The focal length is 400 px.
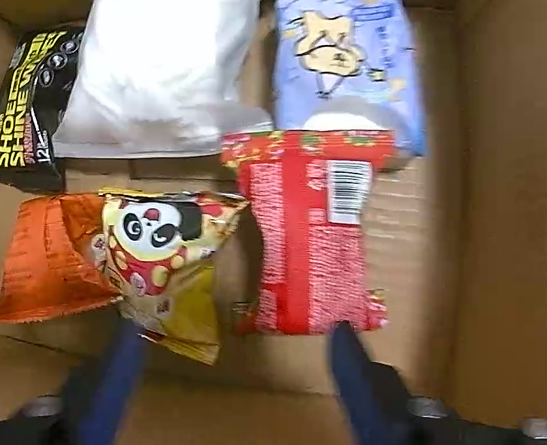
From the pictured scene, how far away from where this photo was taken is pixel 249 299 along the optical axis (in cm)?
22.0

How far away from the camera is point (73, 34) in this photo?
0.722 feet

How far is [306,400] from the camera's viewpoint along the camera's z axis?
20.4cm

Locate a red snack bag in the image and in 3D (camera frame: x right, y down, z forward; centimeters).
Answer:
(310,232), at (1.6, 0.4, 17.2)

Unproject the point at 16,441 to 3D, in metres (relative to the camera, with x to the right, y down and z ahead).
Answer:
(-0.048, 0.042, 0.057)

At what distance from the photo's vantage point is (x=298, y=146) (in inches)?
6.99

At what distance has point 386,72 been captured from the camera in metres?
0.182

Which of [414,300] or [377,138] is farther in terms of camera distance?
[414,300]

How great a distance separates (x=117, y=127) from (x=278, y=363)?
153 mm

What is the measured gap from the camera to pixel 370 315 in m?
0.190

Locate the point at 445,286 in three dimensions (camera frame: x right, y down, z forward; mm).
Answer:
(96, 35, 208)

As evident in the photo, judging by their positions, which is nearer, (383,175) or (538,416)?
(538,416)

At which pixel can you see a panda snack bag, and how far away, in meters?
[165, 263], 0.176 meters

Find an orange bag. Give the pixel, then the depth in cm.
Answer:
(47, 263), 17.9 cm

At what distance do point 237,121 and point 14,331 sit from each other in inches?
8.29

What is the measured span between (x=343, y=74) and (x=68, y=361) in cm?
22.4

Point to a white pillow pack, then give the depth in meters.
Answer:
(165, 69), 0.176 meters

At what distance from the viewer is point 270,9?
0.720ft

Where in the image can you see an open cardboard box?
(516, 147)

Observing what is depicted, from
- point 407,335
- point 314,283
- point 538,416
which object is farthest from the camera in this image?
point 407,335

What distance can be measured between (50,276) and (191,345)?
7.9 cm

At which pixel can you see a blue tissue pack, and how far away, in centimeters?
(344, 62), 18.2 centimeters

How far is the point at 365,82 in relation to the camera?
7.15 inches
